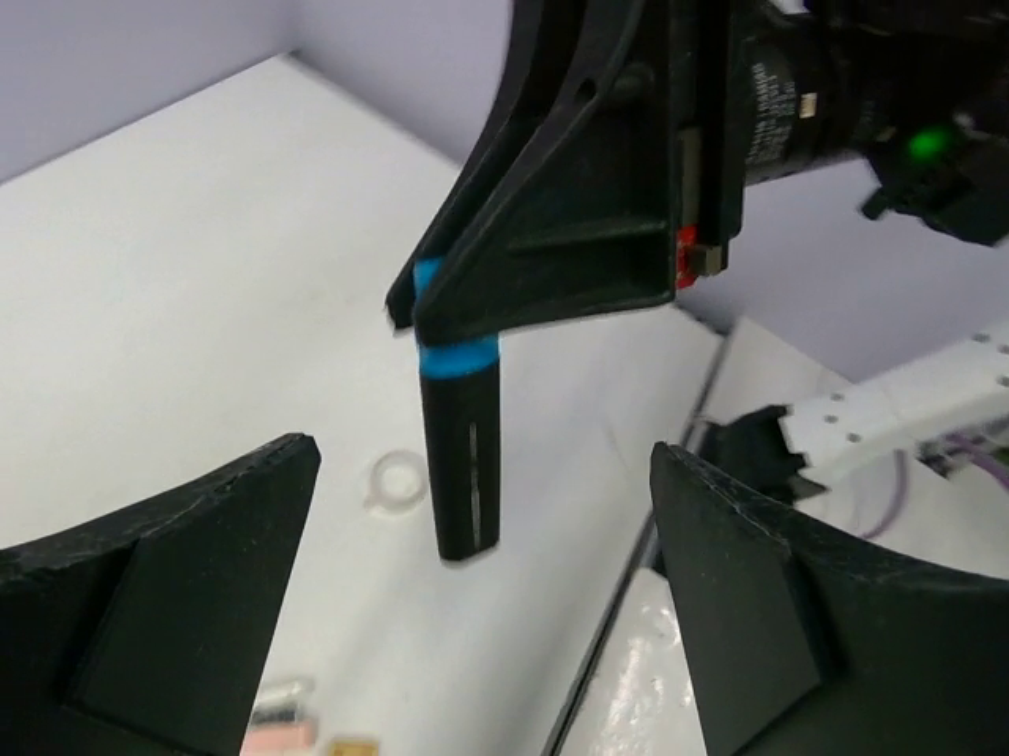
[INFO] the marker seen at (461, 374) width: 2 centimeters
